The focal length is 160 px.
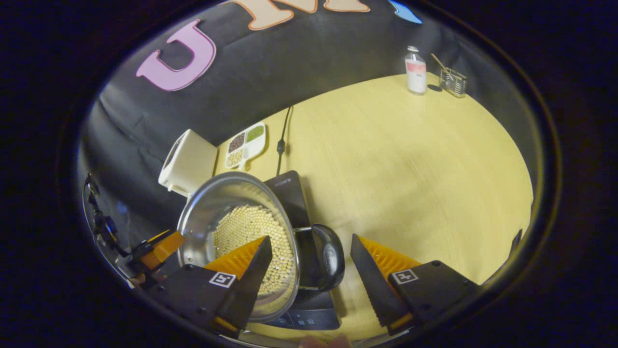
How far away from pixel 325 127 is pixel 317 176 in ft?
0.514

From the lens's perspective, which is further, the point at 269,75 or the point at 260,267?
the point at 269,75

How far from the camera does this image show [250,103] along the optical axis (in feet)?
1.405

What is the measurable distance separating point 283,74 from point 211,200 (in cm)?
42.9

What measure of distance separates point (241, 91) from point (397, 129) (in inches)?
17.89

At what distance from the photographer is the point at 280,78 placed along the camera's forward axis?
0.372m

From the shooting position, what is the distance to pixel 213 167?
0.453 meters

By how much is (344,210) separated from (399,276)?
0.646 feet

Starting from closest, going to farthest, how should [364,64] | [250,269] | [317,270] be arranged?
[250,269]
[317,270]
[364,64]

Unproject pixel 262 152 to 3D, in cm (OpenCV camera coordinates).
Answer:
(-12.9, -8.1, 40.9)

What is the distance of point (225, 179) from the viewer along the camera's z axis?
0.229 m

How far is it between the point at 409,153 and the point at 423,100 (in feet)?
0.803

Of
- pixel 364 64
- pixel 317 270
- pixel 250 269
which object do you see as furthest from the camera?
pixel 364 64

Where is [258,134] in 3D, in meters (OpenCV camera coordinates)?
(-0.158, -0.151, 0.437)

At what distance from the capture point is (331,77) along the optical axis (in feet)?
1.338

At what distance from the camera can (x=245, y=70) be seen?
31.5 cm

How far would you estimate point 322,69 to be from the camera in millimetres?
372

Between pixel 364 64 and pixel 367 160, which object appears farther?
pixel 364 64

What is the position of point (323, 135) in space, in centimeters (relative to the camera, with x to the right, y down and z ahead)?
(3.4, -11.9, 36.7)

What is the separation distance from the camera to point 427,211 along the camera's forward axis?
200 millimetres

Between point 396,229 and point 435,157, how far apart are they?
0.184 m

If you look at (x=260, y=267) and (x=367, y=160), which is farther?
(x=367, y=160)

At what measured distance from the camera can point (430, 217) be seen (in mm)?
193
